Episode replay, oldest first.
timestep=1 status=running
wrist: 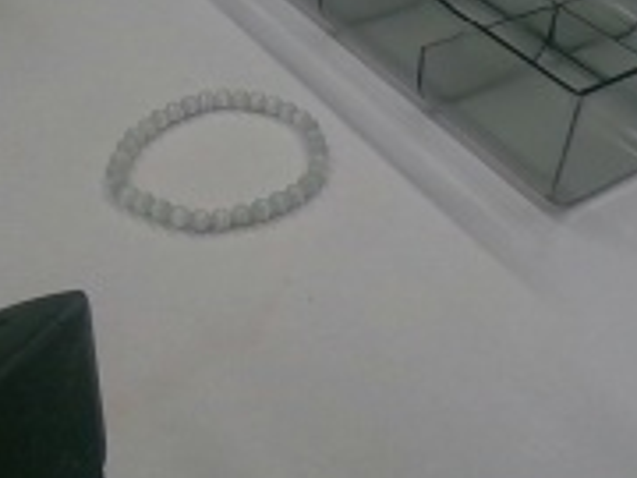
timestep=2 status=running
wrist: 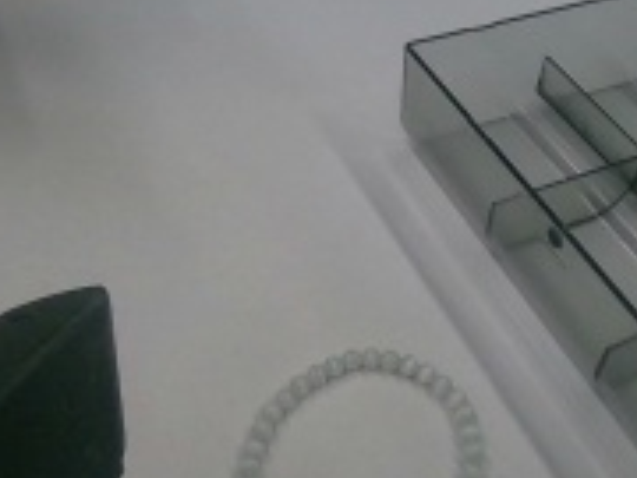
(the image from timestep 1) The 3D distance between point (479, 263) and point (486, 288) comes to 1 centimetre.
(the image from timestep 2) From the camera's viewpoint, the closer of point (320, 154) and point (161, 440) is point (161, 440).
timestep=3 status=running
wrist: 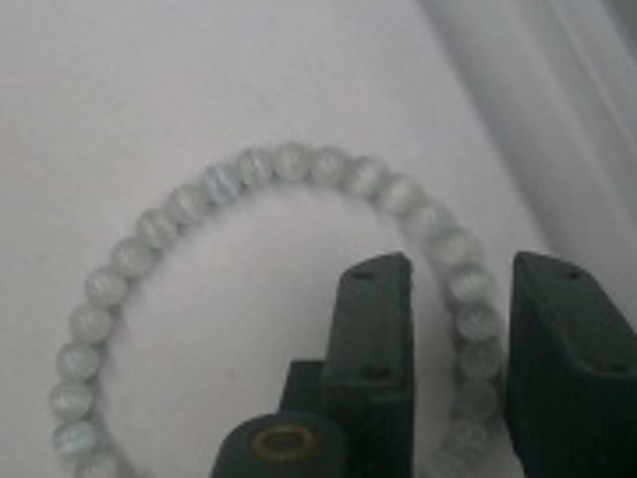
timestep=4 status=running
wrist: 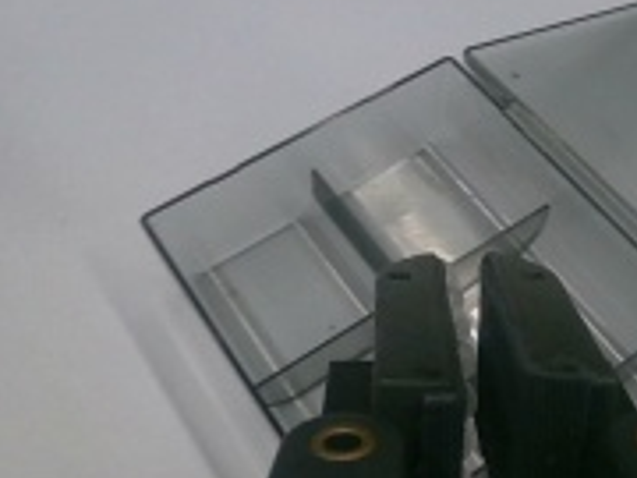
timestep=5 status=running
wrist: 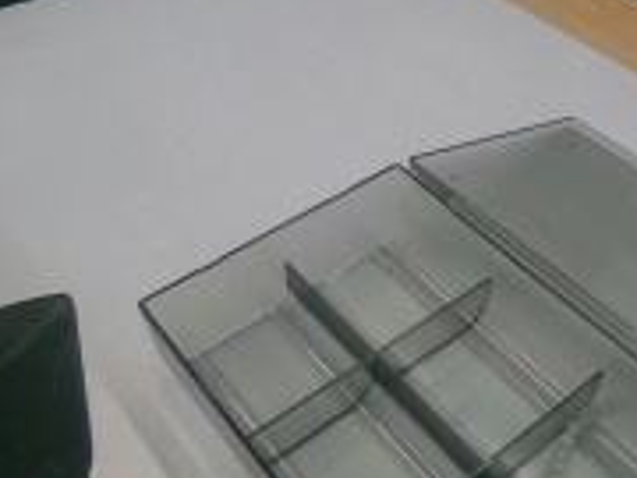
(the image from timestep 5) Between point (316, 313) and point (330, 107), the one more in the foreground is point (316, 313).
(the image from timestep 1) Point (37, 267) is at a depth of 21 centimetres.
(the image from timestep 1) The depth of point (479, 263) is 21 centimetres.
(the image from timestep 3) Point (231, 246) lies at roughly 12 centimetres from the camera.
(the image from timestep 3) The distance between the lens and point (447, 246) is 12 centimetres.
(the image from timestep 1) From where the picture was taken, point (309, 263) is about 21 centimetres away.
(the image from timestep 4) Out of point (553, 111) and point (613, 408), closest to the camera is point (613, 408).
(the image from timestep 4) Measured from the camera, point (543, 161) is 26 centimetres away.
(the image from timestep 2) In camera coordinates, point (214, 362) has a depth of 23 centimetres.
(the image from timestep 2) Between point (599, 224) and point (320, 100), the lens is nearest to point (599, 224).
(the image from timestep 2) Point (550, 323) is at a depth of 23 centimetres.
